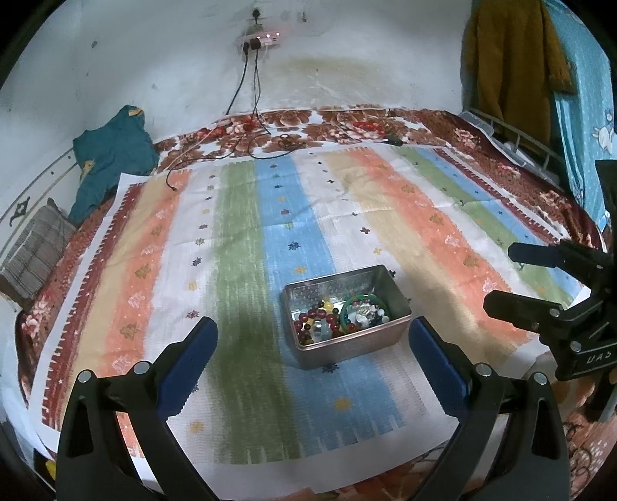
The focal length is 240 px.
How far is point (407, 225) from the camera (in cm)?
48.2
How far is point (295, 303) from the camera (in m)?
0.325
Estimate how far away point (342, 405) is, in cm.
23.3
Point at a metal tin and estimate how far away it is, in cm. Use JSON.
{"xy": [376, 280], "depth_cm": 33.7}
